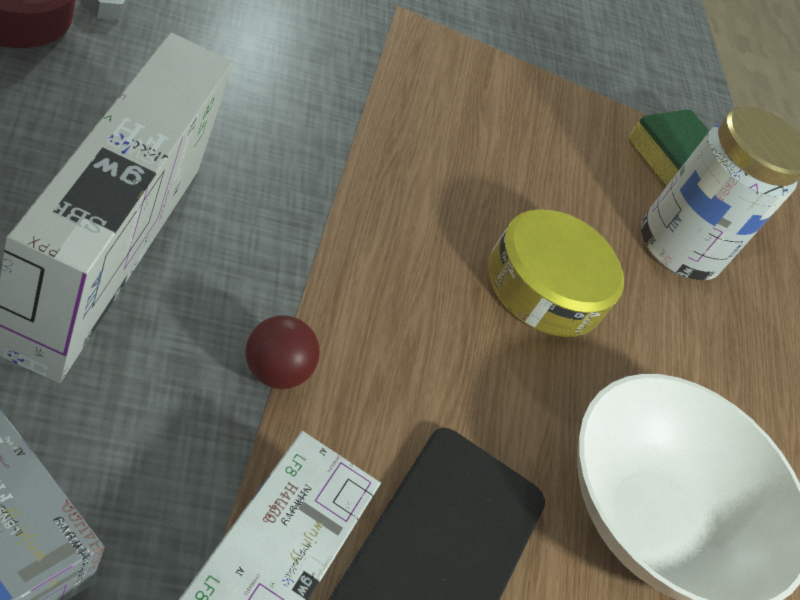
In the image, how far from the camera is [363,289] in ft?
2.213

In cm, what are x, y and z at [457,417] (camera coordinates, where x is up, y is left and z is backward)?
(-6.8, -3.3, -63.9)

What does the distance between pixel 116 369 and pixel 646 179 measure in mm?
457

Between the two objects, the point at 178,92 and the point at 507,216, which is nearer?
the point at 178,92

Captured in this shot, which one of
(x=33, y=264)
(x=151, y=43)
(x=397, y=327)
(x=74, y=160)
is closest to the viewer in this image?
(x=33, y=264)

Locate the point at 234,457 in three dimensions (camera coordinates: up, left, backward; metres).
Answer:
(-0.081, 0.085, -0.569)

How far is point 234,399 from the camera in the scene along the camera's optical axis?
1.939 feet

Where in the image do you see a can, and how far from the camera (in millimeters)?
[555, 273], 694 millimeters

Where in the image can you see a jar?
(723, 193)

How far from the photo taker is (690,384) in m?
0.663

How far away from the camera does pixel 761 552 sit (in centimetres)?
63.3

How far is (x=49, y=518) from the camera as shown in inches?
18.52

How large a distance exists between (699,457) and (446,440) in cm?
16.6

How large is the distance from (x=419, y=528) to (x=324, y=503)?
0.223 ft

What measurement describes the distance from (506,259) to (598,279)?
0.061m

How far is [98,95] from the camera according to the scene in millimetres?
696

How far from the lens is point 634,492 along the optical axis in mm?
647

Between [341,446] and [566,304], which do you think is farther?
[566,304]

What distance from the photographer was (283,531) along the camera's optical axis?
51.0cm
